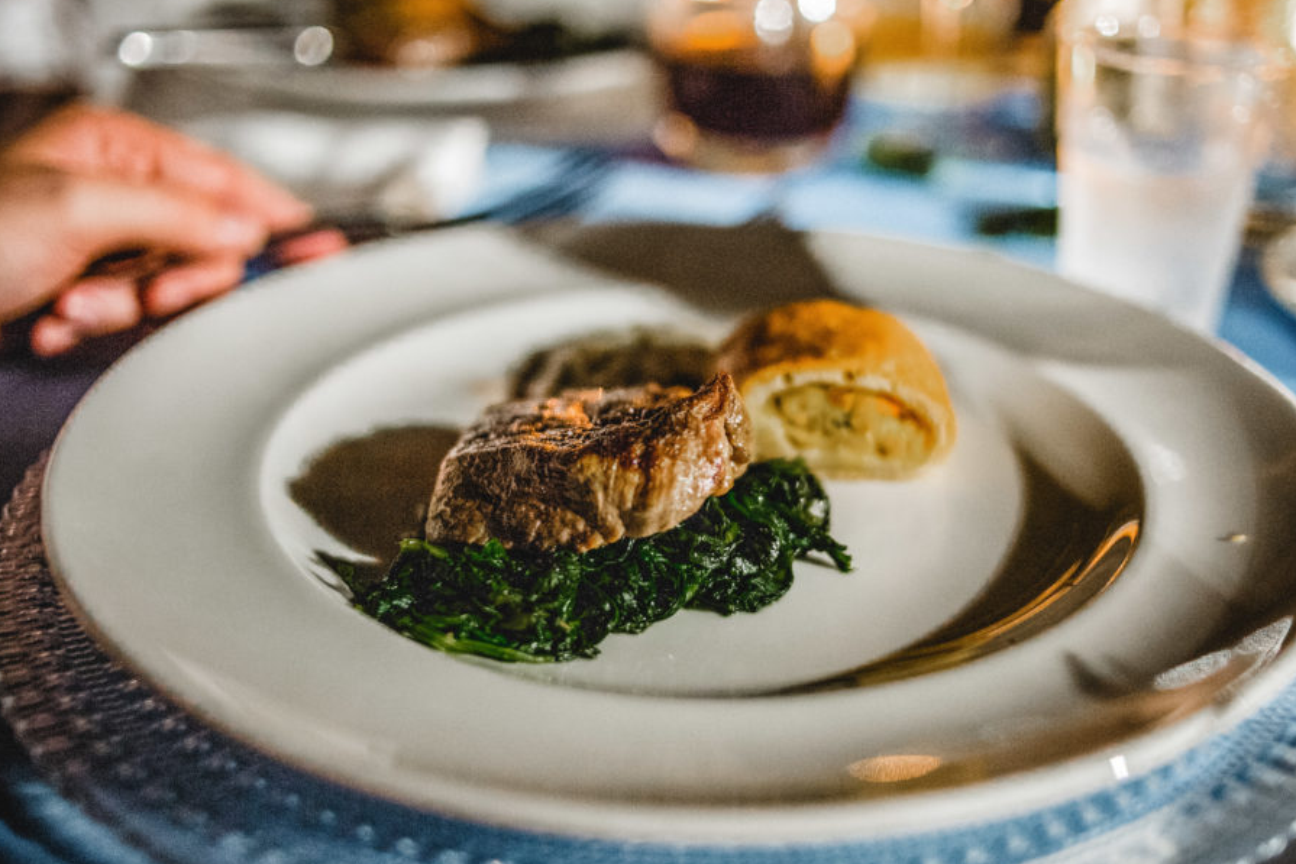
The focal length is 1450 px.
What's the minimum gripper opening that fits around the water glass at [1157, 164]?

Around 6.2 cm, I'd say.

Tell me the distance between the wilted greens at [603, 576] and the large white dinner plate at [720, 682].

Roughly 4.0 cm.

